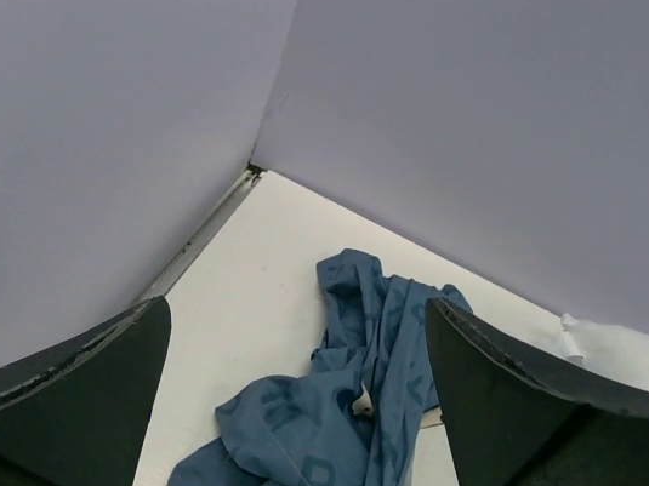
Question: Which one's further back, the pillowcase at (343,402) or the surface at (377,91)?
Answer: surface at (377,91)

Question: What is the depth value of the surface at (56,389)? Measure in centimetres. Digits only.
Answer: 8.3

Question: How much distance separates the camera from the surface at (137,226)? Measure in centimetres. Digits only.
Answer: 58.4

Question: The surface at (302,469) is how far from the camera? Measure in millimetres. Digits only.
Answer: 485

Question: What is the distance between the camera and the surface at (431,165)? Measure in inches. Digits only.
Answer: 33.3

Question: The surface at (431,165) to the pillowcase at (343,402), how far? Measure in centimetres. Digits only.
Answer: 46.5

